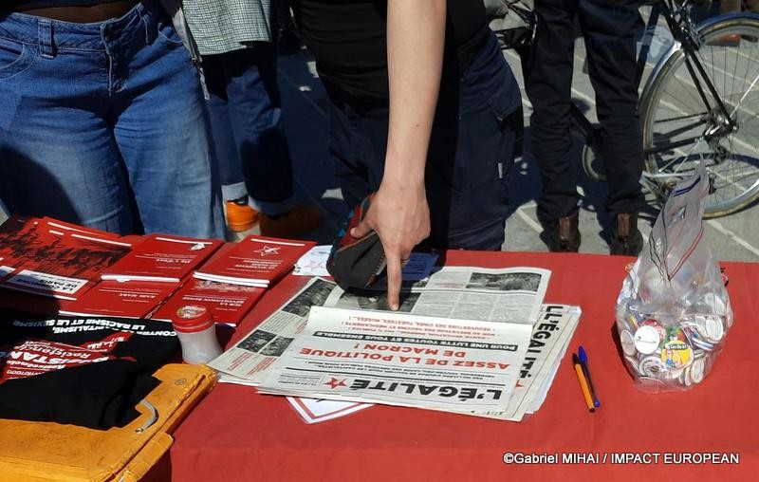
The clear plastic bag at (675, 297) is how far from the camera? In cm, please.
165.8 cm.
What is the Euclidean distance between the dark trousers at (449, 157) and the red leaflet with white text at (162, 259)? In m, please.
0.486 m.
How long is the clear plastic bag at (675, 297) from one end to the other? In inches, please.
11.4 in.
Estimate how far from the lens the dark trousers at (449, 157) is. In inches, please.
79.1 in.
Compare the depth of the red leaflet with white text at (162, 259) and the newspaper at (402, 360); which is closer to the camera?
The newspaper.
